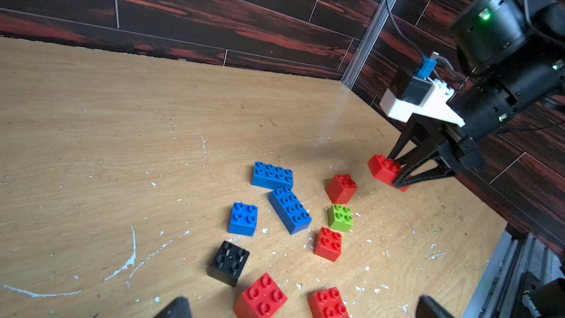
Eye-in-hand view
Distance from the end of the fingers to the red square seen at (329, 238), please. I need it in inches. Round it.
9 inches.
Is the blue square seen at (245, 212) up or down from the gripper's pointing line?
Down.
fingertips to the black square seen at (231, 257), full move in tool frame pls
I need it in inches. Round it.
Left by 3 inches, down by 4 inches, forward by 5 inches.
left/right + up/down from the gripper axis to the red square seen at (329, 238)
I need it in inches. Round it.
Right by 2 inches, down by 5 inches.
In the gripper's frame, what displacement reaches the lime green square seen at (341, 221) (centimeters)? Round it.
Right by 7 centimeters, down by 12 centimeters, forward by 21 centimeters.
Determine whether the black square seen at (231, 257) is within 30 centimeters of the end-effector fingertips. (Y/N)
Y.
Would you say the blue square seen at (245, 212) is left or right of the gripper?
Left.
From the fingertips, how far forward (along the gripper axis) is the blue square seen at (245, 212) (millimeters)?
172 millimeters.
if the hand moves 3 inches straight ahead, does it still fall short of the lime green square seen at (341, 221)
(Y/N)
Y.
